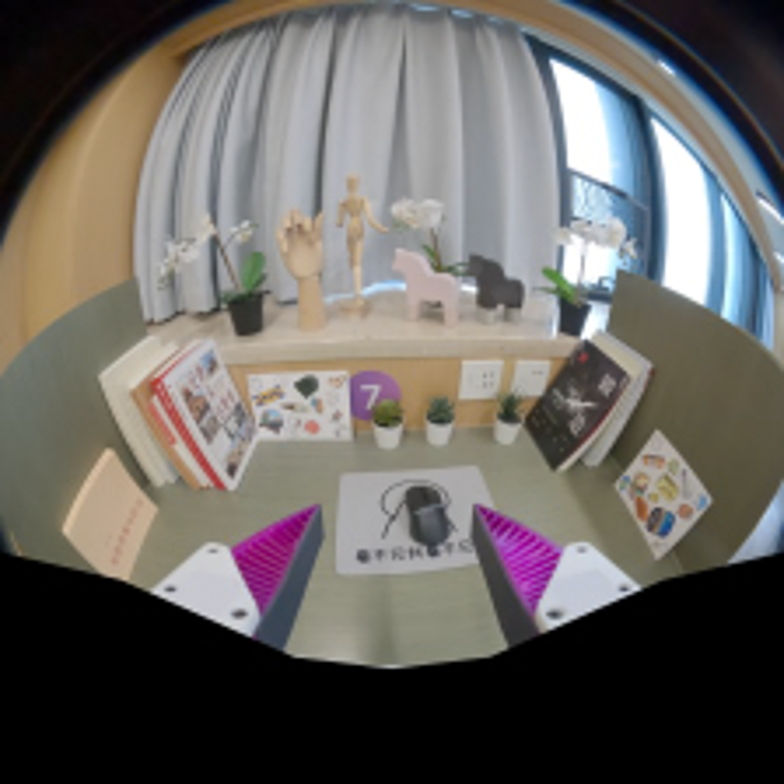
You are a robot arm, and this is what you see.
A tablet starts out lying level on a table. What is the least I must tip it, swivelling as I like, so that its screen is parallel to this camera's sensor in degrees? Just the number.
59
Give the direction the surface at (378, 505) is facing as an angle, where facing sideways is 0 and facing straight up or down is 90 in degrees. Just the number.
89
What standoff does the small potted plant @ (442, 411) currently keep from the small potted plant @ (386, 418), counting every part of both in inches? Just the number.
2.0
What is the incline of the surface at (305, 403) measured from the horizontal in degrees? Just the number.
81
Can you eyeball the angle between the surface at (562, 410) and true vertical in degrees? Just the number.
26
